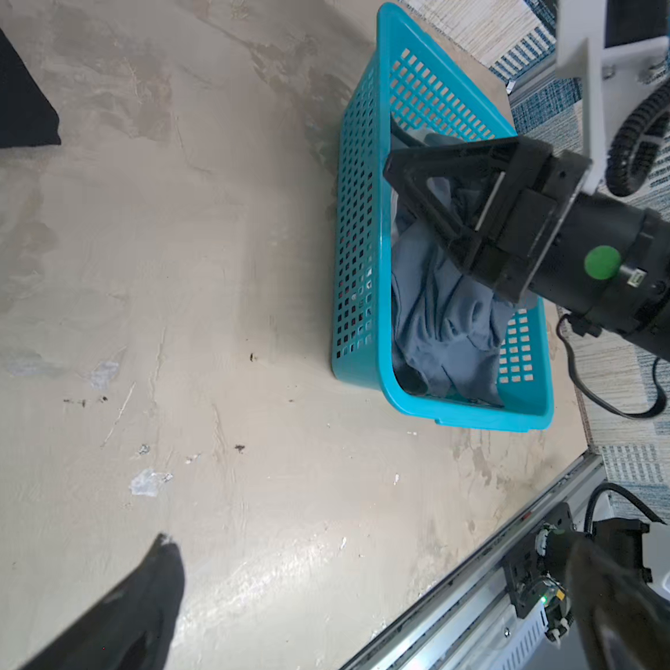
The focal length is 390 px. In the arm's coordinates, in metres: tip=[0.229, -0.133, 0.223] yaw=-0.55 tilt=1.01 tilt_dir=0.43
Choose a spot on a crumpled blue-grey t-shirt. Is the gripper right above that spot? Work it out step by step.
Crumpled blue-grey t-shirt: pixel (442, 302)
Where the gripper would land: (147, 508)
Gap right in the image: about 0.175 m
Gap up in the image: about 0.146 m
Image right, in the arm's axes = (cos(yaw), sin(yaw)) = (cos(-0.55), sin(-0.55)) = (0.853, -0.523)
Image up, in the arm's axes = (-sin(yaw), cos(yaw)) = (0.523, 0.853)
Move = gap right * image right + gap up * image up = 0.175 * (0.853, -0.523) + 0.146 * (0.523, 0.853) = (0.226, 0.033) m
New position = tip + move = (0.229, -0.133) + (0.226, 0.033) = (0.455, -0.100) m
Length of the move = sqrt(0.226^2 + 0.033^2) = 0.228 m
Lined up (within 0.02 m)? 0.228 >= 0.02, so no
